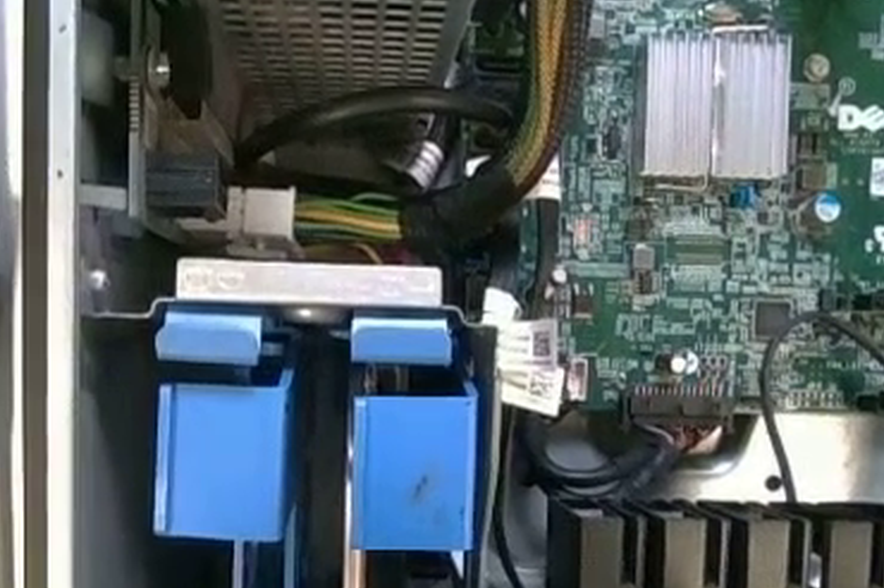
[request] Does the width of the silver heatsink @ [715, 96] exceed 70 mm?
(A) Yes (B) No
[reply] B
[request] what depth is the silver heatsink @ [715, 96] at
(A) 285 mm (B) 174 mm (C) 106 mm
[reply] A
